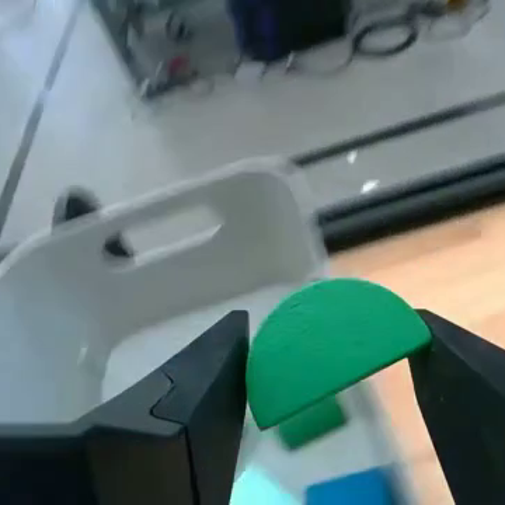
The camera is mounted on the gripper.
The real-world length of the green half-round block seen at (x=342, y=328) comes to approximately 3 centimeters.
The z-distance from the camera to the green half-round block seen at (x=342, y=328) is 9 centimeters.
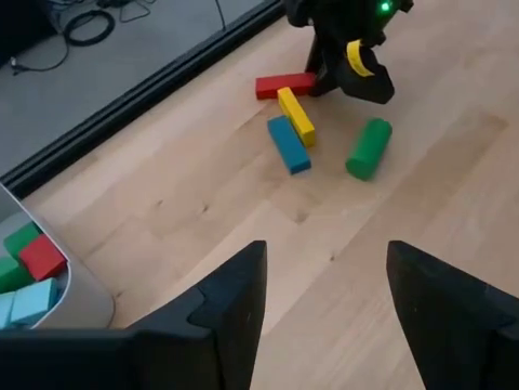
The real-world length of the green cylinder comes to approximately 7 centimeters.
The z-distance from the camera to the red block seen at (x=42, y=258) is 32 centimeters.
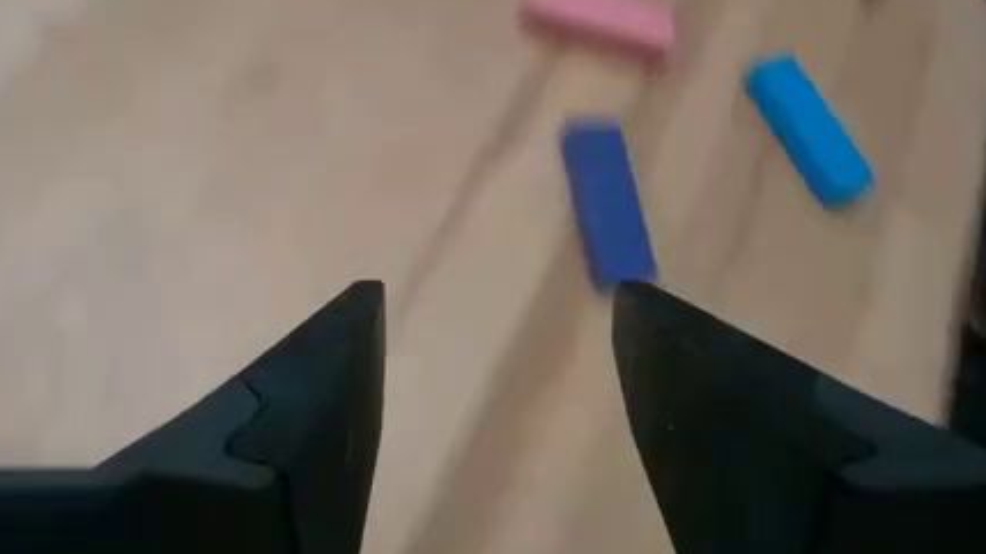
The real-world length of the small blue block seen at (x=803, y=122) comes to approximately 8 centimeters.
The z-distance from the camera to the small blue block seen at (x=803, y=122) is 36 centimeters.
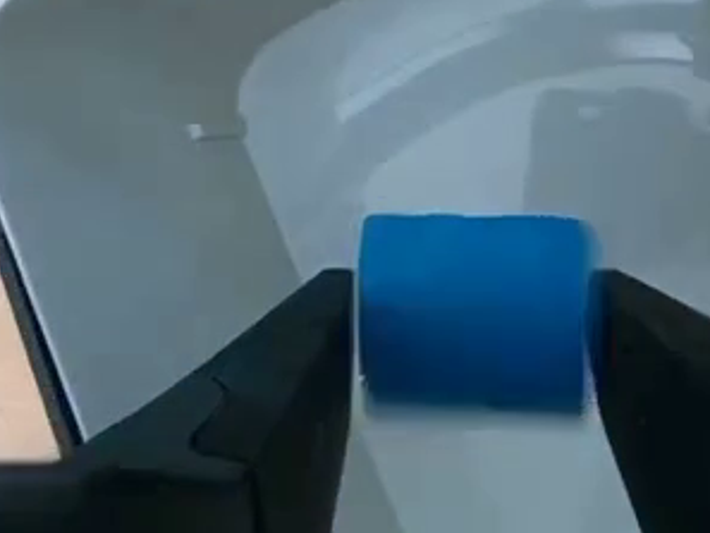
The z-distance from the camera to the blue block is 10 centimeters.
